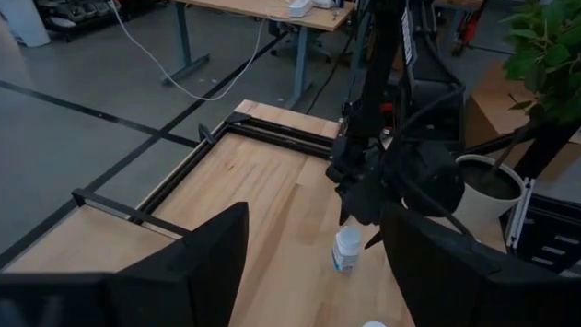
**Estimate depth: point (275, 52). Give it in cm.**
about 344.8 centimeters

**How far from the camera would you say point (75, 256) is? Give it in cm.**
about 38.6 centimeters

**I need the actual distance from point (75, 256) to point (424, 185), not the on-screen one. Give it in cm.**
about 44.6 centimeters

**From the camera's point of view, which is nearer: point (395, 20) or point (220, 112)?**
point (395, 20)

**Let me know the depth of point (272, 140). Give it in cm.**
about 83.4 centimeters

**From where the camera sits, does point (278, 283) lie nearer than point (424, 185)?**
no

